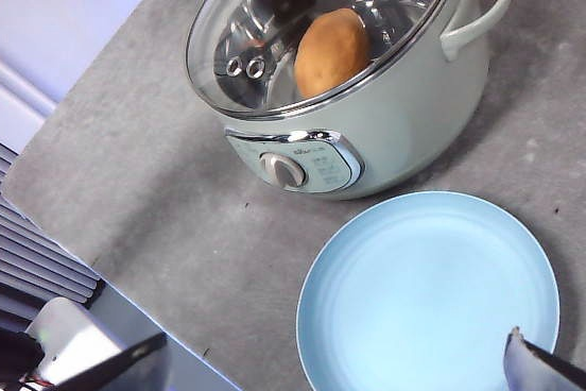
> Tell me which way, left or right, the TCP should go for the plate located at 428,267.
Right
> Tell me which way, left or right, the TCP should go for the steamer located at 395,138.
Right
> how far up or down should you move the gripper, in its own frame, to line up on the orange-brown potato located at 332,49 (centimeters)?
9 cm up
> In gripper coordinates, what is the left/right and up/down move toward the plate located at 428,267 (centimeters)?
7 cm right and 8 cm down
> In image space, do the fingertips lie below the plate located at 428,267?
Yes
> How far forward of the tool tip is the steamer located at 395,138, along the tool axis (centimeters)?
~26 cm
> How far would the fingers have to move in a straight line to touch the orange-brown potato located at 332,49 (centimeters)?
~34 cm
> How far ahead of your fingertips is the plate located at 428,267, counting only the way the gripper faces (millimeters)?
~246 mm
